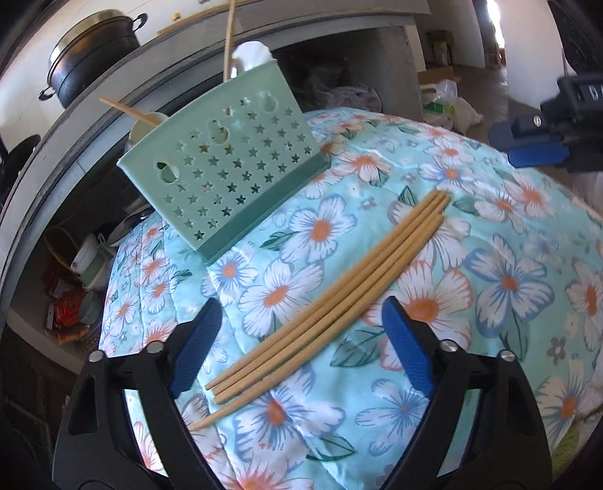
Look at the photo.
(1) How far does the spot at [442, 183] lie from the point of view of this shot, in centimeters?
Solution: Approximately 18.8 cm
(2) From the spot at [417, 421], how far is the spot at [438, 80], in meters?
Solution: Approximately 1.275 m
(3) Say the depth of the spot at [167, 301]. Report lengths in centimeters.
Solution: Approximately 21.0 cm
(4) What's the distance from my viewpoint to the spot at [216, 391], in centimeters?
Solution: Approximately 12.5 cm
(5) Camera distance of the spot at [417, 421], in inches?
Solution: Approximately 3.1 in
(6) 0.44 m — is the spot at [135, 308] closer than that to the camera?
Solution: Yep
